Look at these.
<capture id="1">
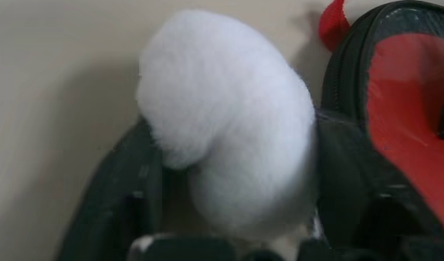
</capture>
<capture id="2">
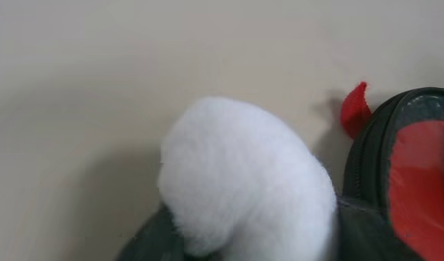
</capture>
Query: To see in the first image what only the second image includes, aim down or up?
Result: Up
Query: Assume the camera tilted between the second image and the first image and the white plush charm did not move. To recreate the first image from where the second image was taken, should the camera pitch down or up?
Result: Down
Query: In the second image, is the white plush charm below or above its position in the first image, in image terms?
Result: Below
